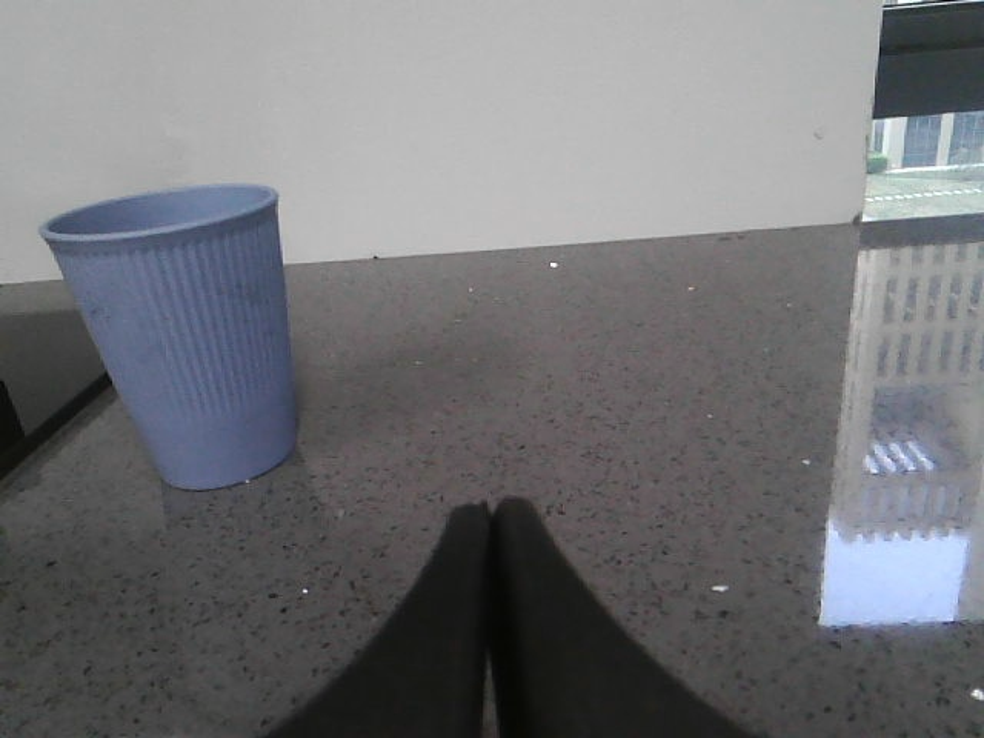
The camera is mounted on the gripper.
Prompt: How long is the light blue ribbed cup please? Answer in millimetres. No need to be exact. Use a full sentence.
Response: The object referred to as the light blue ribbed cup is roughly 123 mm long.

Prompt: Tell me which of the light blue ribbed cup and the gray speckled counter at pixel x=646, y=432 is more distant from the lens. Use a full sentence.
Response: Between the light blue ribbed cup and the gray speckled counter, the object deeper in the scene is the gray speckled counter.

